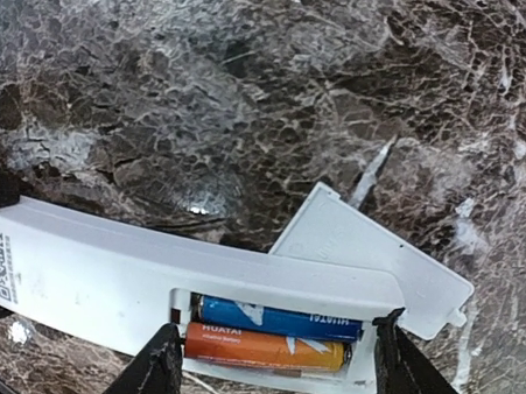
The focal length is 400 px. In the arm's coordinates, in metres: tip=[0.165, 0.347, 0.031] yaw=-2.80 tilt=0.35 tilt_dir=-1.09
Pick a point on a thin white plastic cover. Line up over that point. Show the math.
Thin white plastic cover: at (328, 232)
Going straight down, the gripper lands at: (278, 342)
Offset right in the picture ~ 0.014 m
Offset up in the picture ~ 0.024 m
Picture right, in the arm's axes = (cos(yaw), sin(yaw)) = (cos(-2.80), sin(-2.80)) = (-0.942, -0.335)
Picture up, in the arm's axes = (-sin(yaw), cos(yaw)) = (0.335, -0.942)
Move = offset right * picture right + offset up * picture up = 0.014 * (-0.942, -0.335) + 0.024 * (0.335, -0.942) = (-0.005, -0.027) m
Target = tip + move = (0.165, 0.347) + (-0.005, -0.027) = (0.160, 0.320) m
Length of the move = sqrt((-0.005)**2 + (-0.027)**2) = 0.027 m
Lined up to begin with (within 0.02 m)? 0.027 >= 0.02, so no
